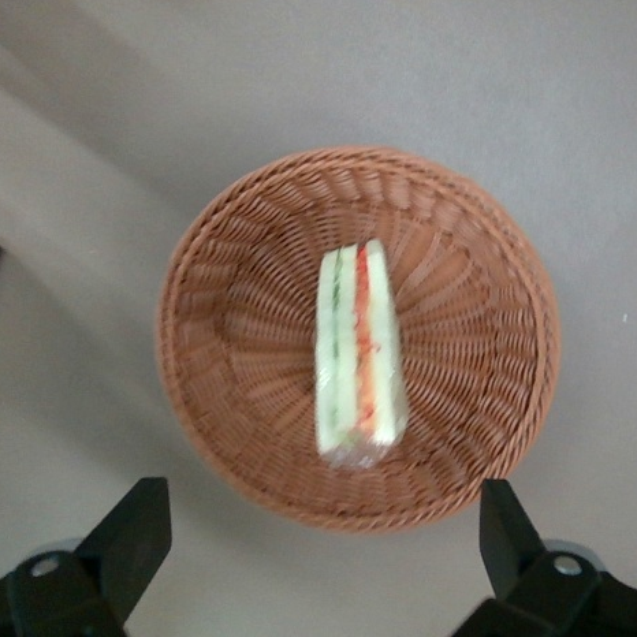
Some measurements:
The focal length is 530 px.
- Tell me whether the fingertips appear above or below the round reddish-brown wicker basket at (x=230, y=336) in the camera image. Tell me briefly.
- The fingertips appear below the round reddish-brown wicker basket at (x=230, y=336) in the camera image.
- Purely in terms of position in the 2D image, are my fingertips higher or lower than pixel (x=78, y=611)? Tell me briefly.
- In the 2D image, the fingertips appear higher than pixel (x=78, y=611).
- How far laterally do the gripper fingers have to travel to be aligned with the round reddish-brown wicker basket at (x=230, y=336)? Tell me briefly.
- From here, 9.9 cm to the left.
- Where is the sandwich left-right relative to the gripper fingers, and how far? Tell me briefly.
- Best guess: 0.9 cm to the right.
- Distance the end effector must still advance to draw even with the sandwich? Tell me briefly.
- 17.6 cm along the approach axis.
